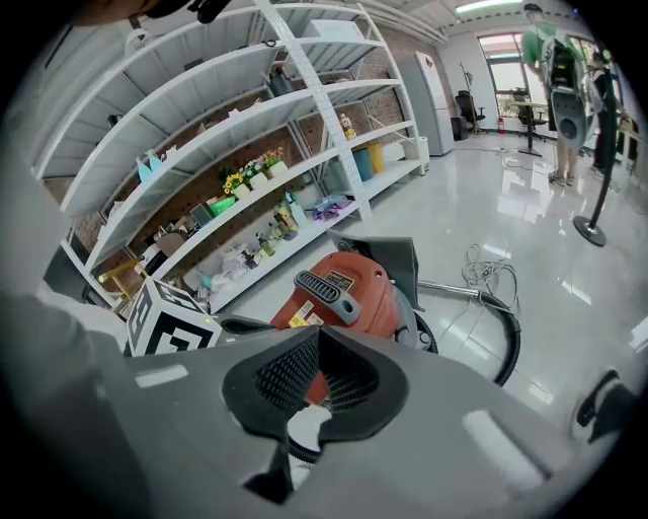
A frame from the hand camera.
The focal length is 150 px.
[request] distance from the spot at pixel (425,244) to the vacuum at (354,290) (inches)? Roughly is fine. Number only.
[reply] 29
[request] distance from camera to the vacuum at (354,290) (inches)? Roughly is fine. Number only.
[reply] 9
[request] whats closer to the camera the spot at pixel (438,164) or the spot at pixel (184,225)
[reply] spot at pixel (184,225)
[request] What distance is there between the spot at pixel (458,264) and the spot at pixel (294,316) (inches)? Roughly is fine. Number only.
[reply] 30
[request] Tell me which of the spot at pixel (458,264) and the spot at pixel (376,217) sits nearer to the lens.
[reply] spot at pixel (458,264)
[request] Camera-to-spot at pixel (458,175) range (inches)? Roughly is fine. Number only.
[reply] 44
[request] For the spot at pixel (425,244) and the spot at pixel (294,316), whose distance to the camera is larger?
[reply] spot at pixel (425,244)
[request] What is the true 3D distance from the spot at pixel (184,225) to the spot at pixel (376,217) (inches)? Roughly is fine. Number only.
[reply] 54
